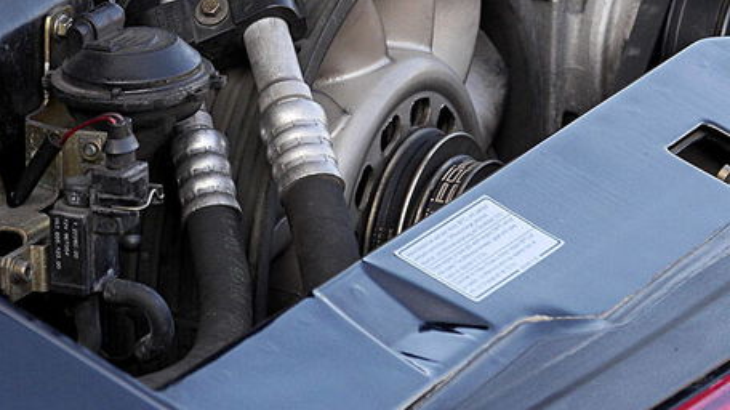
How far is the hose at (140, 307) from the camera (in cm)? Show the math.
Edge pixels: (112, 274), (160, 356)
Actual size ≈ 3.9 cm
Apparent size = sqrt((160 - 112)^2 + (356 - 274)^2) = 95 px
Focal length ≈ 4520 px
Depth = focal length * actual size / apparent size = 4520 * 3.9 / 95 = 185.6 cm
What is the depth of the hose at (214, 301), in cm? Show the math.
Edge pixels: (216, 205), (165, 387)
Actual size ≈ 7.7 cm
Apparent size = sqrt((216 - 165)^2 + (387 - 205)^2) = 189 px
Depth = focal length * actual size / apparent size = 4520 * 7.7 / 189 = 184.1 cm
